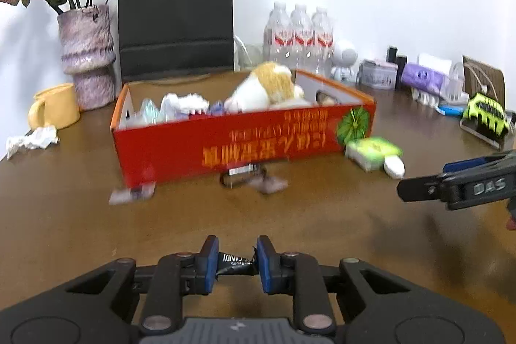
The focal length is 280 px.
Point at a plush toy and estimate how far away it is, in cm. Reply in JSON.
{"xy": [269, 85], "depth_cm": 38.3}
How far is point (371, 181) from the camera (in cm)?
29.5
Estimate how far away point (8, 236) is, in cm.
21.0
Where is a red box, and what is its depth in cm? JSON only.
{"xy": [198, 145], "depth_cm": 28.2}
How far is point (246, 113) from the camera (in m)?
0.28
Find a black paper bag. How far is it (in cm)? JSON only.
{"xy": [175, 15], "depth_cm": 51.2}
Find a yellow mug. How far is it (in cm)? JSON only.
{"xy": [55, 107], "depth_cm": 44.5}
